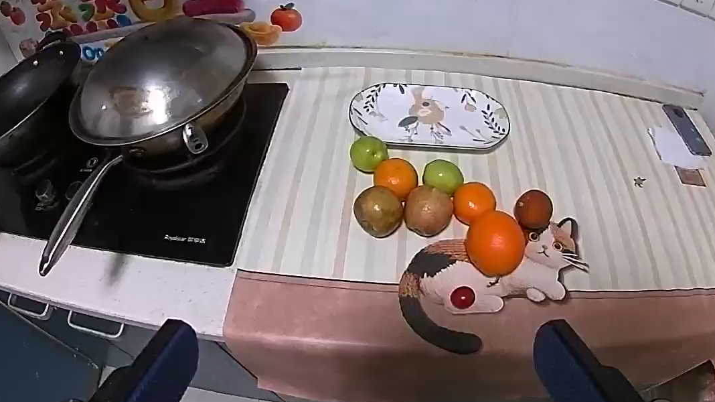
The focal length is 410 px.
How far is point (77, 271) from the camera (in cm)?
53.1
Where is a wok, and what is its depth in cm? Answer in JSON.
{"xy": [163, 91], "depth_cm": 49.7}
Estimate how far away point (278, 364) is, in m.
0.520
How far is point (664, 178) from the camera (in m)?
0.626
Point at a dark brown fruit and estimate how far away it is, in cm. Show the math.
Position in the image: (533, 209)
Edges: (533, 189), (533, 232)
Span in the image = 232 - 189 = 43 px
Actual span ≈ 6.0 cm
Distance from the camera = focal length · actual span / span in the image = 410 · 6.0 / 43 = 57.2 cm
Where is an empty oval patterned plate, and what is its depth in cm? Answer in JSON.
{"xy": [429, 118], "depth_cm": 70.4}
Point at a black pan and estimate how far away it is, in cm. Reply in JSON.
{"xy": [20, 105], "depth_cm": 67.8}
